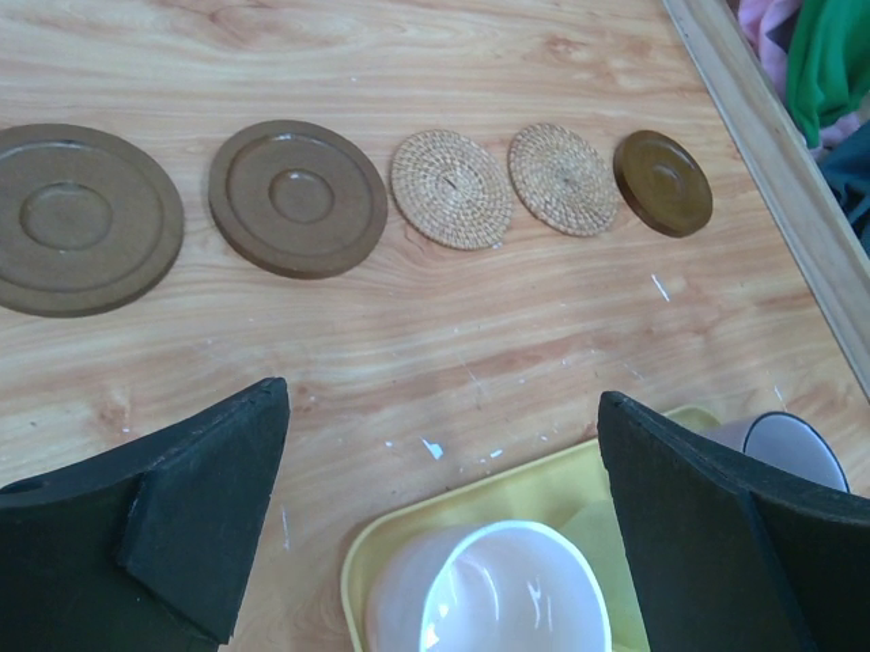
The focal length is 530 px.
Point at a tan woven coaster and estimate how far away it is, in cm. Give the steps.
Location: (451, 189)
Edges: (392, 160), (509, 219)
Size in the image = sqrt((509 - 392)^2 + (219 - 160)^2) = 131 px
Real size ≈ 9.5 cm
Depth = focal length * real size / size in the image = 530 * 9.5 / 131 = 38.4 cm
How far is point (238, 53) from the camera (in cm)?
36.0
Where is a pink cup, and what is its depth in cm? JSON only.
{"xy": [780, 440], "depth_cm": 33.1}
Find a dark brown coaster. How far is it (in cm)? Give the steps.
Location: (297, 197)
Edges: (210, 199), (385, 199)
Size in the image = 385 - 210 = 175 px
Real size ≈ 10.7 cm
Depth = focal length * real size / size in the image = 530 * 10.7 / 175 = 32.4 cm
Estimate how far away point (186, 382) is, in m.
0.276
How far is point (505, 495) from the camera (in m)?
0.322
